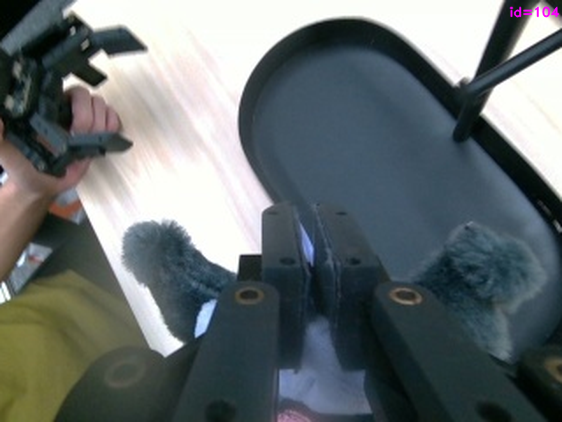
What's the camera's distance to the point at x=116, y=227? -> ~37.4 cm
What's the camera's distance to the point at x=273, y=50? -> ~32.0 cm
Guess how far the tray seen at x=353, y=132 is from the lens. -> ~31.8 cm
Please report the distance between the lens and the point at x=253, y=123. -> ~34.1 cm
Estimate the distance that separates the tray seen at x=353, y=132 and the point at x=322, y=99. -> ~4.2 cm
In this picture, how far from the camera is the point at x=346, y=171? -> ~31.5 cm
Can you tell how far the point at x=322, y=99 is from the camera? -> ~33.1 cm
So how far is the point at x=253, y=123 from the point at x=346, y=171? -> ~9.4 cm
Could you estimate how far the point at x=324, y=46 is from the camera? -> ~33.3 cm
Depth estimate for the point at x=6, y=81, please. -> ~28.5 cm
